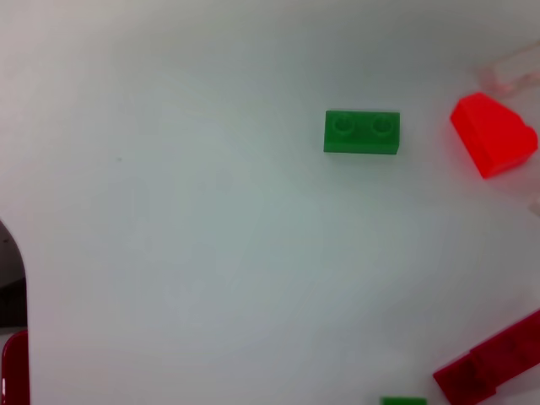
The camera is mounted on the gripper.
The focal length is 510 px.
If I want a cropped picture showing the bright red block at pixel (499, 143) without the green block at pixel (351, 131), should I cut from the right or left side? left
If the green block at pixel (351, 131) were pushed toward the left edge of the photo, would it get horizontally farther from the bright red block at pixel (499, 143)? yes
